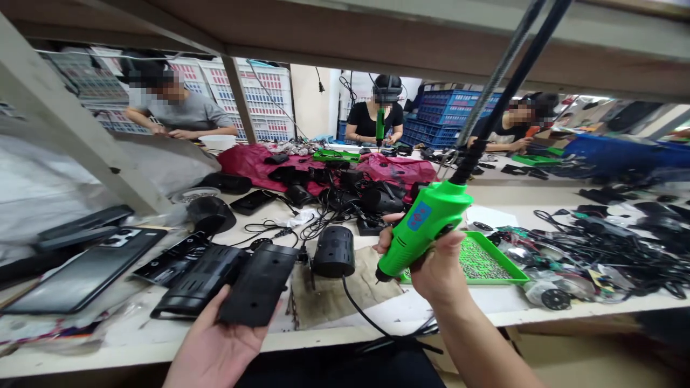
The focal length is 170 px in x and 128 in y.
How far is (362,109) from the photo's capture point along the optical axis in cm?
123.6

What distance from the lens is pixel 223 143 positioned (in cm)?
91.4

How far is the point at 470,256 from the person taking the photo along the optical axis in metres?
0.39

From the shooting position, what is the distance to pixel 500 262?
0.38m

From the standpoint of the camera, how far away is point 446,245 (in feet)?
0.47

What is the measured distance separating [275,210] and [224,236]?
14.7 centimetres

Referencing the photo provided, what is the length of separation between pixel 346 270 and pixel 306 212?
21.3 cm

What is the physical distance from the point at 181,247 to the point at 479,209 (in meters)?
0.84

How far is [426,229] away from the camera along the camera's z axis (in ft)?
0.48

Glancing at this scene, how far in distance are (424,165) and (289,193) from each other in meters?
0.68

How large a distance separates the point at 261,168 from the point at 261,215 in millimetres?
384

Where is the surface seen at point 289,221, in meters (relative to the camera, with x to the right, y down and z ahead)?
(-0.129, 0.080, 0.403)

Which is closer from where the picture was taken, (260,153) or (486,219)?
(486,219)

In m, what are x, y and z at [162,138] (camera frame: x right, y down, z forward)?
(-0.484, -0.203, 0.451)

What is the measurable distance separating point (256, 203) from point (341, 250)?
33.8cm

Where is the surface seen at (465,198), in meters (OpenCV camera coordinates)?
(0.095, 0.002, 0.132)

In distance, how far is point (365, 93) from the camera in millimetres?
1537

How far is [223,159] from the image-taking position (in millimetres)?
642

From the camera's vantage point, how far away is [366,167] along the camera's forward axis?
0.75m
